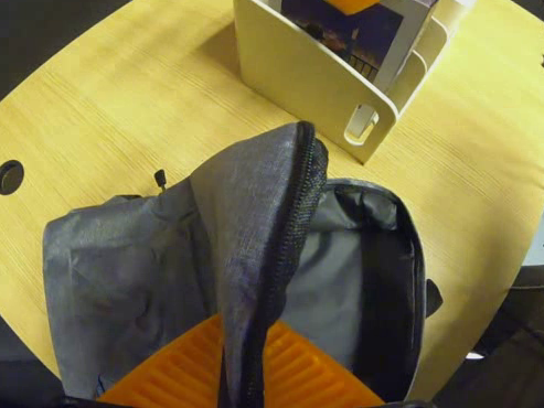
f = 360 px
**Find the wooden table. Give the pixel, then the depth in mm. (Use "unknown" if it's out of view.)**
(117, 93), 441 mm

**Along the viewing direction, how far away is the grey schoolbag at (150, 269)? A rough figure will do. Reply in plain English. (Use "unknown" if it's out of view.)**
Around 345 mm.

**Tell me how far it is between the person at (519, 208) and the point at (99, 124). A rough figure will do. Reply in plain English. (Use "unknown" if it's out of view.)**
unknown

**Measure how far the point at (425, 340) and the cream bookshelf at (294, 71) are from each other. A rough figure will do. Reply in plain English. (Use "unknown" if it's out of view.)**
My estimate is 393 mm.

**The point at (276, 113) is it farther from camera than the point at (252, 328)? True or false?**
true

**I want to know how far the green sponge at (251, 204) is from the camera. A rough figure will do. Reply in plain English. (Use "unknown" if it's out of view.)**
unknown

